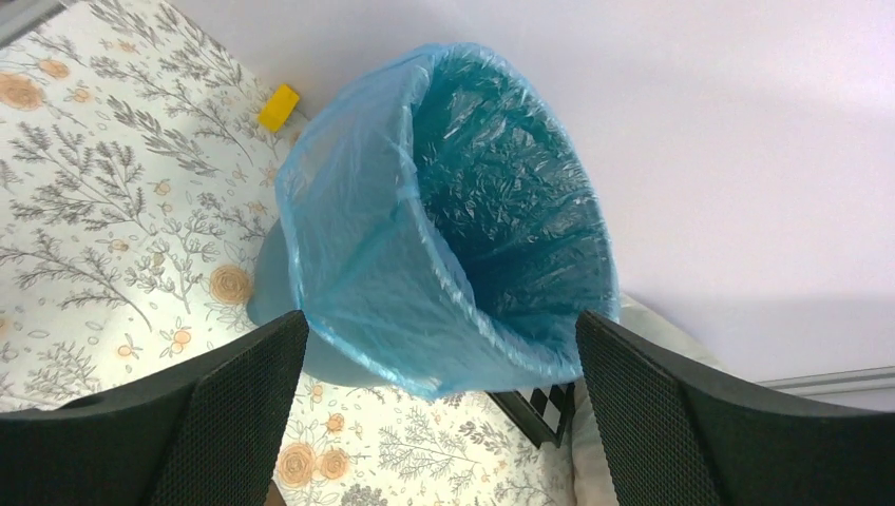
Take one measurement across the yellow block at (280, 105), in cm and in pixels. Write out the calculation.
True size ≈ 5.4 cm
Edges: (265, 127), (292, 90)
Size in pixels = √((292 - 265)² + (127 - 90)²) = 46 px
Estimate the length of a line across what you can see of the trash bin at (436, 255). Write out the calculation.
True size ≈ 23.5 cm
Edges: (409, 54), (443, 394)
Size in pixels = √((443 - 409)² + (394 - 54)²) = 342 px
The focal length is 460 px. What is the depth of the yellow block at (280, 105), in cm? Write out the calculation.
Depth = focal length × true size / size in pixels = 460 × 5.4 / 46 = 54.0 cm
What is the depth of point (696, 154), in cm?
50.5
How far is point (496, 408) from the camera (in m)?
0.645
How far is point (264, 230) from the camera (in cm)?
47.7
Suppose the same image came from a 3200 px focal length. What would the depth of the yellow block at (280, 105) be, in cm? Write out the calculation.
Depth = focal length × true size / size in pixels = 3200 × 5.4 / 46 = 375.7 cm
